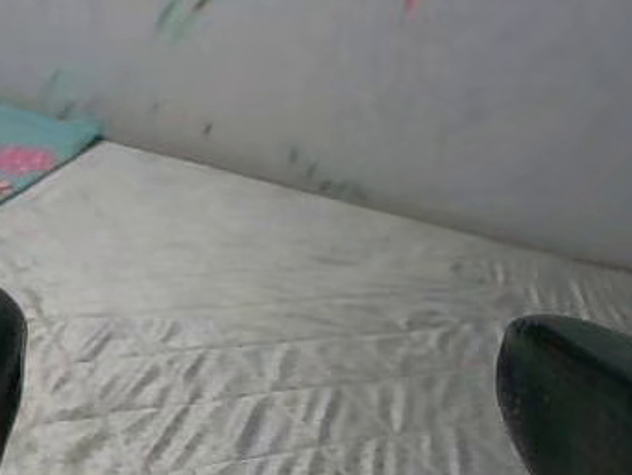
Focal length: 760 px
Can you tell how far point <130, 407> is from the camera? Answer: 27.7 inches
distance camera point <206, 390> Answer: 29.9 inches
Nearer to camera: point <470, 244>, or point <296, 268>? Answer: point <296, 268>
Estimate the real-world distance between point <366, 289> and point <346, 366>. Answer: 9.2 inches
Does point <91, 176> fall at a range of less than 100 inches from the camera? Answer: yep
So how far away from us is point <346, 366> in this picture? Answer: 34.2 inches
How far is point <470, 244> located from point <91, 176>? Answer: 26.1 inches
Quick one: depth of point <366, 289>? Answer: 42.8 inches
